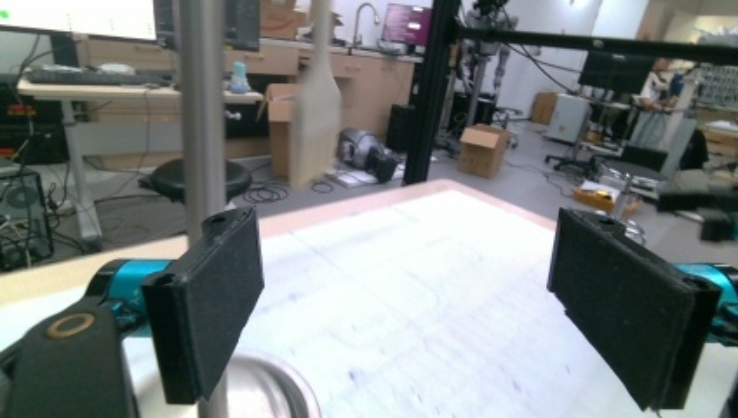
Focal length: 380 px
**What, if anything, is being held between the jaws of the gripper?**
Nothing is held between the jaws, which are open.

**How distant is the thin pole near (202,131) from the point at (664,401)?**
about 18.4 centimeters

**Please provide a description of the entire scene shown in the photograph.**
Two black gripper jaws with shiny blue parts are spread apart in front of a pale work surface, with a metal pole and a hanging, paddle-shaped object nearby. Behind them is a cluttered indoor room containing desks, monitors, cardboard boxes and loose cables. A person is partly visible in the background on the right.

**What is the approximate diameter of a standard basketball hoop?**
About 46 centimetres (18 inches)

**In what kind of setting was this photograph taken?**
A cluttered laboratory or workshop

